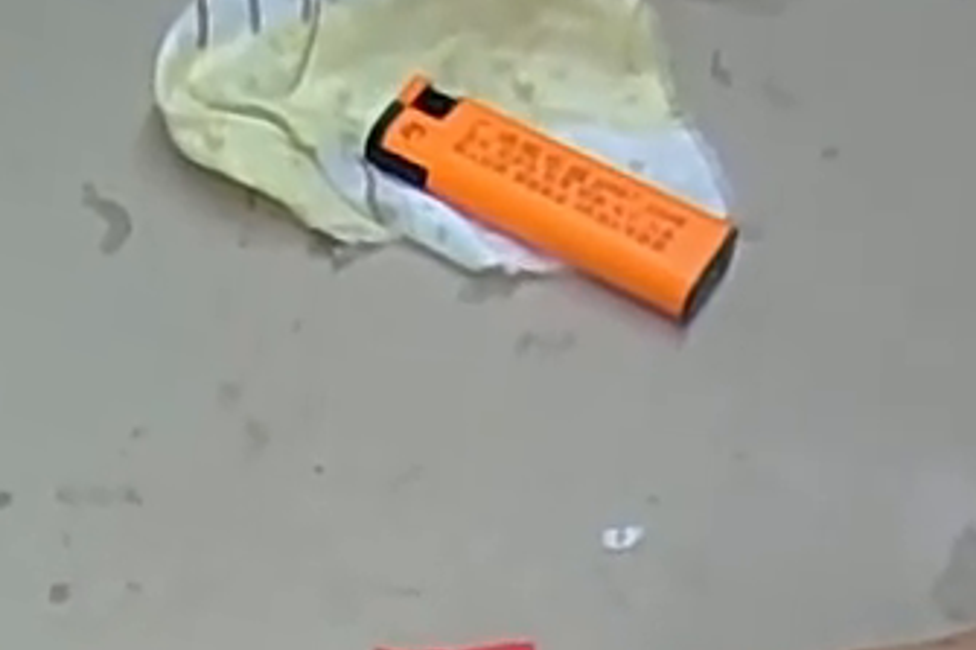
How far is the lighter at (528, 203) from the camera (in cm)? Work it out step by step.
Endpoints: (383, 112), (719, 280)
Physical span ≈ 8.1 cm
Span in the image = √((719 − 383)² + (280 − 112)²) = 376 px
Focal length ≈ 1920 px
Depth = focal length × physical span ÷ span in the image = 1920 × 8.1 ÷ 376 = 41.4 cm
